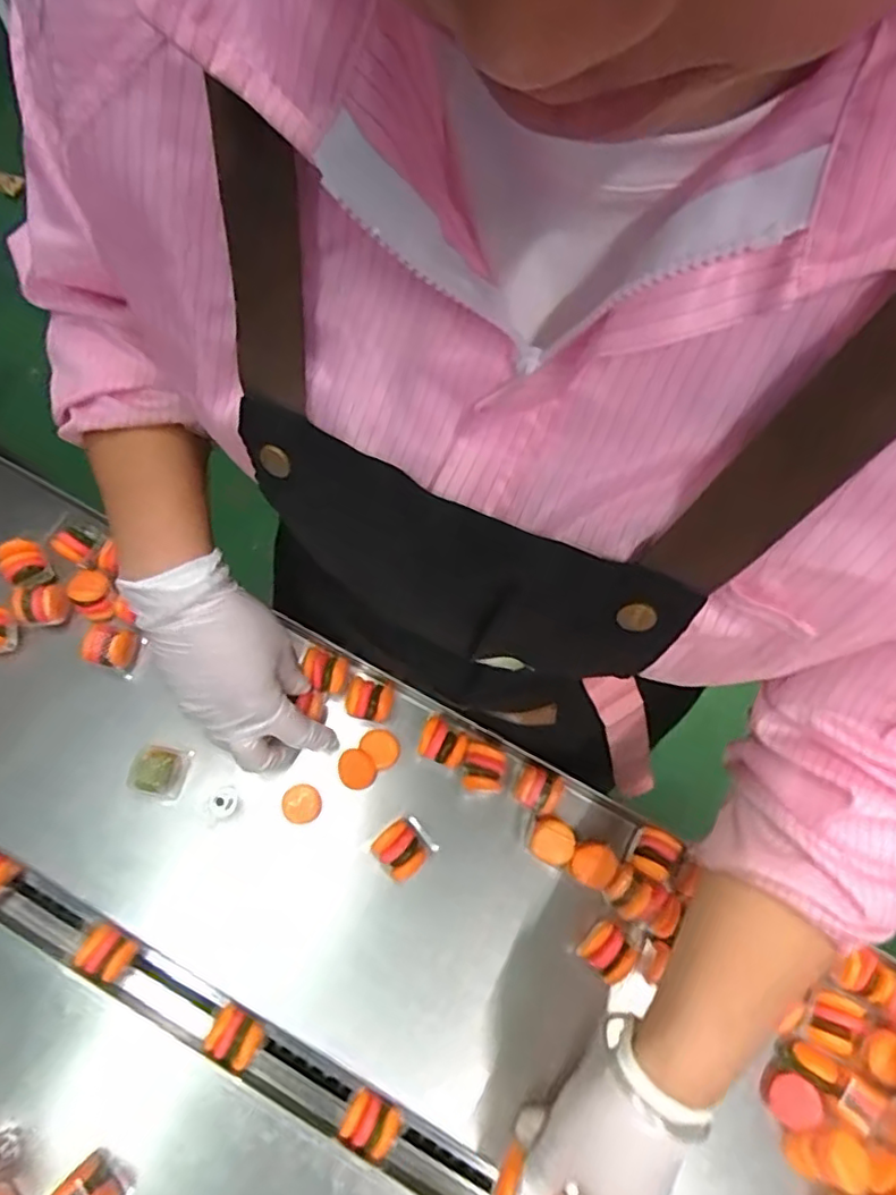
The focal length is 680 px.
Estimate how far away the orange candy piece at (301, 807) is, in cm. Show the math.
Edges: (302, 783), (302, 825)
Real span ≈ 2.9 cm
Span in the image = 825 - 783 = 42 px
Distance from the camera = focal length × real span / span in the image = 680 × 2.9 / 42 = 47.0 cm
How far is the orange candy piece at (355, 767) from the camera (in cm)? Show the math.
Edges: (357, 748), (357, 791)
Real span ≈ 3.1 cm
Span in the image = 791 - 748 = 43 px
Distance from the camera = focal length × real span / span in the image = 680 × 3.1 / 43 = 49.0 cm
